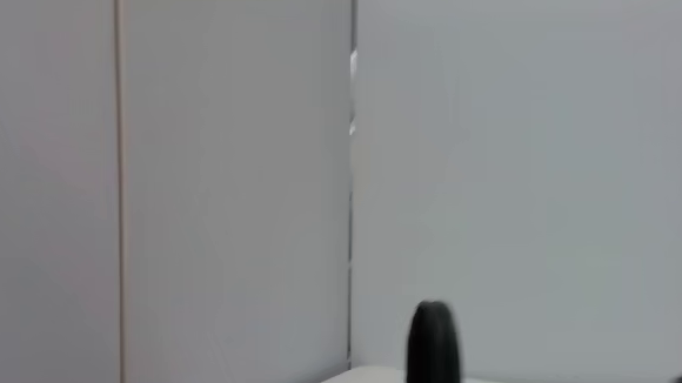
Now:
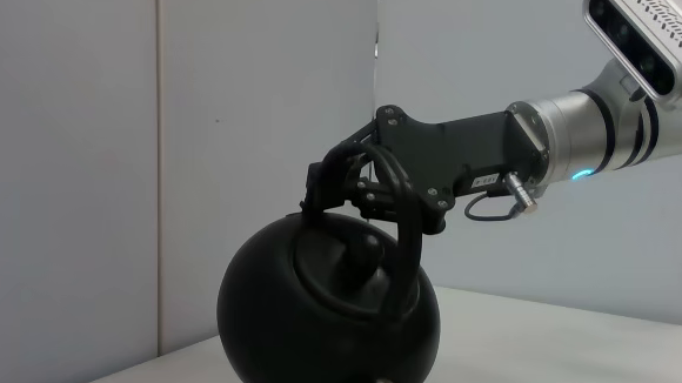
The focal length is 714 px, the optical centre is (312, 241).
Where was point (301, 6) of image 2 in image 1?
[272, 87]
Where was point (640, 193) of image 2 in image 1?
[631, 268]
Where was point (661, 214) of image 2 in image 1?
[655, 290]
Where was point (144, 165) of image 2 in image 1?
[104, 257]
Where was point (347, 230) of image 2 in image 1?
moved
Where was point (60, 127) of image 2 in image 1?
[9, 221]
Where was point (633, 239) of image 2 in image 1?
[628, 316]
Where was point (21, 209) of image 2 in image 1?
out of view
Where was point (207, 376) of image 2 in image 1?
out of view
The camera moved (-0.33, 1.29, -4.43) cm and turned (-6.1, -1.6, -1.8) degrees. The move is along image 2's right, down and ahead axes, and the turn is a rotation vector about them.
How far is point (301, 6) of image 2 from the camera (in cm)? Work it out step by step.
Same point in image 1: (272, 87)
Lens distortion: small
Corrected for the turn = (272, 87) rotated by (6.1, 1.6, 1.8) degrees = (297, 5)
Parallax in x = 297 - 301 = -4 px, too small to triangulate
Depth by eye ≈ 76.1 cm
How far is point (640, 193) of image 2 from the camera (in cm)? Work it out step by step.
Same point in image 1: (631, 268)
Lens distortion: small
Corrected for the turn = (631, 268) rotated by (6.1, 1.6, 1.8) degrees = (656, 202)
Parallax in x = 656 - 640 = 16 px
Pixels from centre = 656 - 312 = 344 px
Depth = (focal length · move right - pixels from centre · move ahead) / parallax = (714 · (-0.33) - 344 · (-4.43)) / 16 = (-235.62 - (-1523.92)) / 16 = 1288.3 / 16 = 80.5 cm
